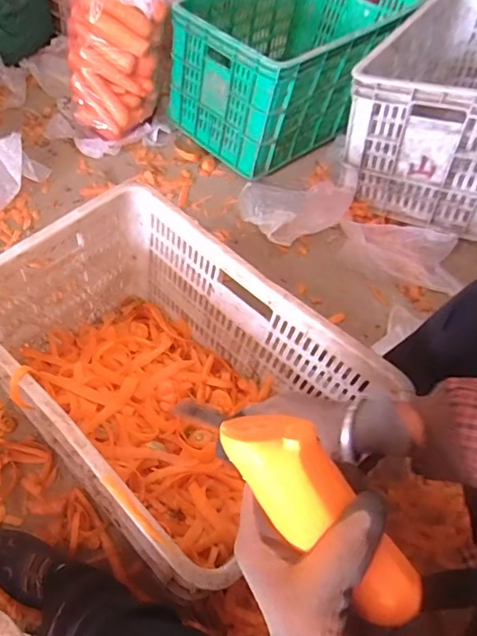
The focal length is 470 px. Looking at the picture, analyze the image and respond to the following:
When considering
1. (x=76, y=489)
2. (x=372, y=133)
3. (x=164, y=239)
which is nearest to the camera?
(x=76, y=489)

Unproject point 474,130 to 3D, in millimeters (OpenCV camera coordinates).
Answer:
(371, -303, 999)

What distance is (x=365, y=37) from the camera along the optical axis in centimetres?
117.0

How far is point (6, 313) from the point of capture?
0.687m

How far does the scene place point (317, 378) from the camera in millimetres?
718

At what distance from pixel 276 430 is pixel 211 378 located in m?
0.522

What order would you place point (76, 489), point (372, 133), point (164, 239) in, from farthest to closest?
point (372, 133) → point (164, 239) → point (76, 489)

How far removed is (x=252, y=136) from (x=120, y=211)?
1.616ft

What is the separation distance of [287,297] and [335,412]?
10.00 inches

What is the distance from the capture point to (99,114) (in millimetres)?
1179

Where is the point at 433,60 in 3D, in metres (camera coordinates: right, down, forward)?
(0.414, -0.586, 1.381)

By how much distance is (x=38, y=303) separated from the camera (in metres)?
0.734

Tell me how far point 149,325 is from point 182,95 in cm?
65.0

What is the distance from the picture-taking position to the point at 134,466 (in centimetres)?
63.8

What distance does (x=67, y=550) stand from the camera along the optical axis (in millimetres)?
641

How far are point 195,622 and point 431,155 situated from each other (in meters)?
0.938

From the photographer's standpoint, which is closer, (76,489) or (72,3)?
(76,489)

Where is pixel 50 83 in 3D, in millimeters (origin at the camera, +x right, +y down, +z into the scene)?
(-555, -651, 1345)

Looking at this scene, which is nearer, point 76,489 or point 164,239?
point 76,489

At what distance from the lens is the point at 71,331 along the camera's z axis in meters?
0.852

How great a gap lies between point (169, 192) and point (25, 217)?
0.343 meters

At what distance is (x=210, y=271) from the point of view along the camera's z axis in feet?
2.415
